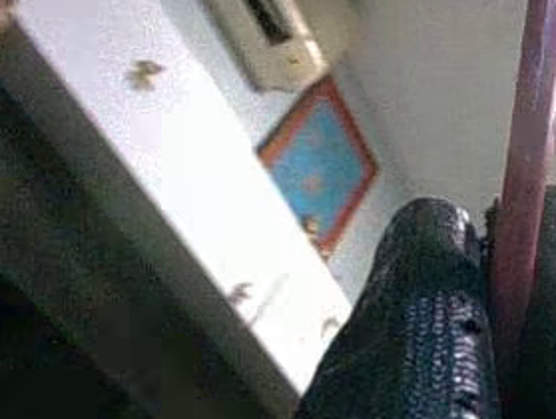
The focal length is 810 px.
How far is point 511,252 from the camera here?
0.07 metres

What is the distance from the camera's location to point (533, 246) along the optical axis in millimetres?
69

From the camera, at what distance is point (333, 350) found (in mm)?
67

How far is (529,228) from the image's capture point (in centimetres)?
6.8

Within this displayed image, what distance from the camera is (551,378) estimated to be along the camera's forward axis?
0.06 meters

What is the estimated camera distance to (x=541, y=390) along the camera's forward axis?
0.06 meters

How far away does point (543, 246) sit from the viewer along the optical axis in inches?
2.86

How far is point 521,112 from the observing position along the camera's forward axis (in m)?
0.07

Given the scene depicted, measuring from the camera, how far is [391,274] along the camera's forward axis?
0.215ft
